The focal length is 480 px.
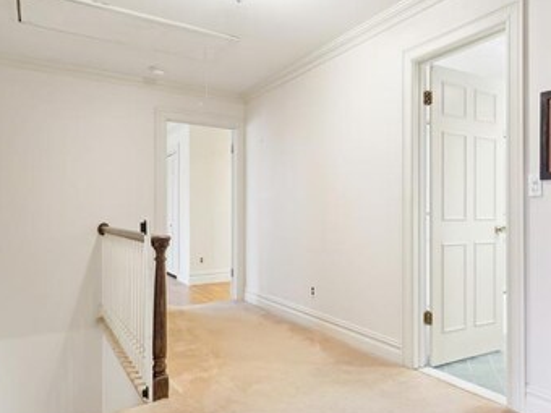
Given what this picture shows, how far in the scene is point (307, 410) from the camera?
8.32 ft

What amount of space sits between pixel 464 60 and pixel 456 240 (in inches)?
57.5

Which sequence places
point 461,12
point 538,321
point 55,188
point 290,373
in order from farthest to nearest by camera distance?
point 55,188 → point 290,373 → point 461,12 → point 538,321

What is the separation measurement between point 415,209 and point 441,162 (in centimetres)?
40

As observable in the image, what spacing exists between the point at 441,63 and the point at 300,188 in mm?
1739

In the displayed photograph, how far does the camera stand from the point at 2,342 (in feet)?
15.8

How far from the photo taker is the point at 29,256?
4911mm

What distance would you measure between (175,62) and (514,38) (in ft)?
10.6

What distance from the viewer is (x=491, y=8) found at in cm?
242

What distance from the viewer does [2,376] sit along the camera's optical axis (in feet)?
15.7

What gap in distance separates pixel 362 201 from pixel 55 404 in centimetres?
350

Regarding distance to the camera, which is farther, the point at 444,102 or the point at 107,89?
the point at 107,89

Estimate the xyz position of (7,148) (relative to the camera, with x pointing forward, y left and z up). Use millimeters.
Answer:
(4811, 2298, 517)

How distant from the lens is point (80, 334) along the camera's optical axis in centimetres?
505

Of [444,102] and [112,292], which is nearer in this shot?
[444,102]

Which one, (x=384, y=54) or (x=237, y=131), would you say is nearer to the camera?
(x=384, y=54)

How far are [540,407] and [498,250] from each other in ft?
5.01

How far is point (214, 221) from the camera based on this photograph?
769cm

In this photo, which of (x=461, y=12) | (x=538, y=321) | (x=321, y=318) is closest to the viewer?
(x=538, y=321)

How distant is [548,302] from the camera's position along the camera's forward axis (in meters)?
2.12

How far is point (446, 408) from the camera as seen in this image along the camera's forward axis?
241cm

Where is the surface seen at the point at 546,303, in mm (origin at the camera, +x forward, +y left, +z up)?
(2125, -1324, -477)

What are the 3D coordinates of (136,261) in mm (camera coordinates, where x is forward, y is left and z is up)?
(3325, 852, -355)
